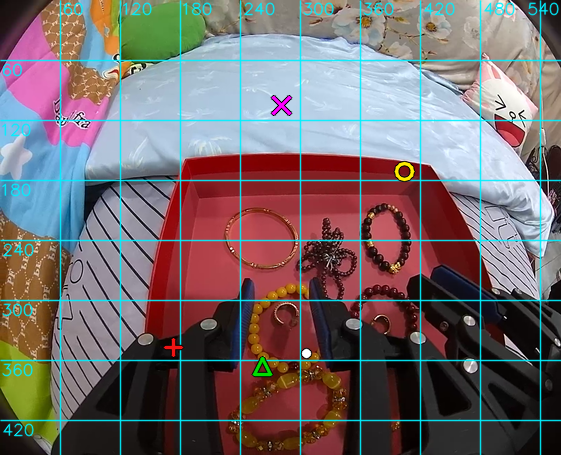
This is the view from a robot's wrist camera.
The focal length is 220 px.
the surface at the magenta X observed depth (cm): 24.4
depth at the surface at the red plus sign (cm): 6.7
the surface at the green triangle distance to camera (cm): 12.2
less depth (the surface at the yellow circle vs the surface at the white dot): surface at the white dot
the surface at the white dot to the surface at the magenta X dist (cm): 26.9
